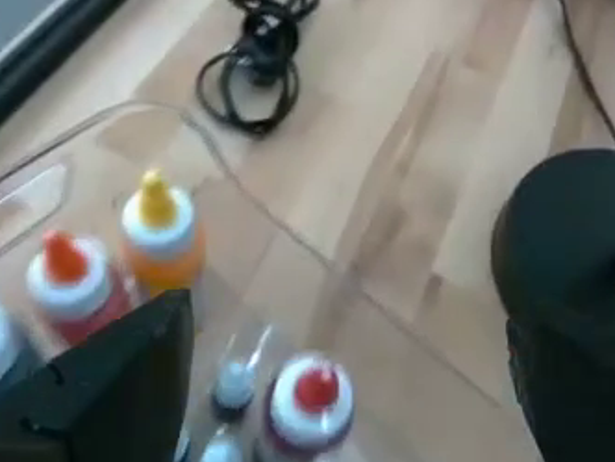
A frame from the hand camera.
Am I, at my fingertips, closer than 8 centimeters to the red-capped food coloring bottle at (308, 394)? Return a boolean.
false
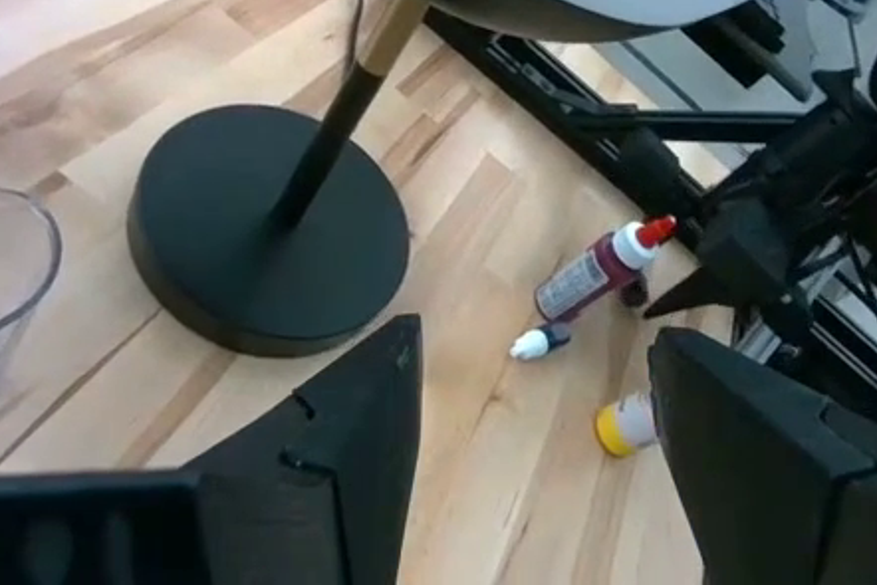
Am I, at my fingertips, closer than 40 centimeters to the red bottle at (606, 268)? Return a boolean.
true
